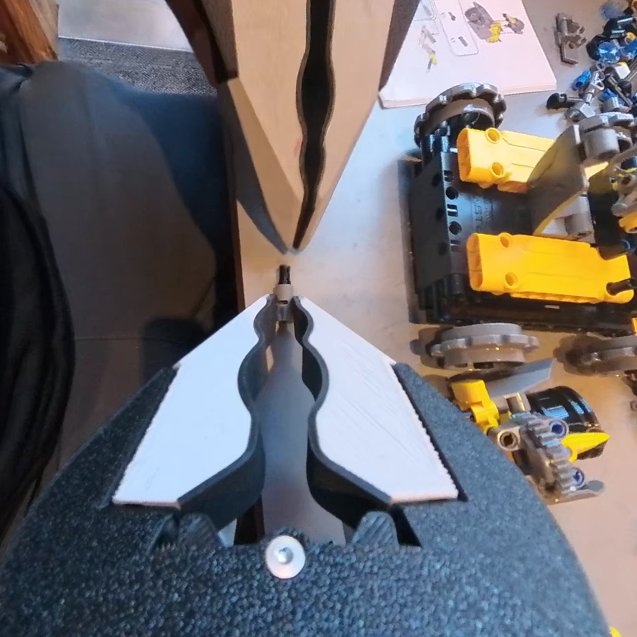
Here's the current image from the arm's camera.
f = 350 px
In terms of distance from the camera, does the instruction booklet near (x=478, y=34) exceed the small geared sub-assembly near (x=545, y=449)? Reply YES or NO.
YES

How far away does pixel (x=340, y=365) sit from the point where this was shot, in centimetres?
Depth: 9.7 centimetres.

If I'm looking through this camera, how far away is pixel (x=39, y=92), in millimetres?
Roughly 249 millimetres from the viewpoint.

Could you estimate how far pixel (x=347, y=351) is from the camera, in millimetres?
Somewhere near 103 millimetres.

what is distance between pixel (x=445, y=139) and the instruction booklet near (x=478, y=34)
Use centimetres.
Best guess: 12.6 centimetres.

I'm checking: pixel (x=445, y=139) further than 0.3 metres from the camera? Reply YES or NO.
NO

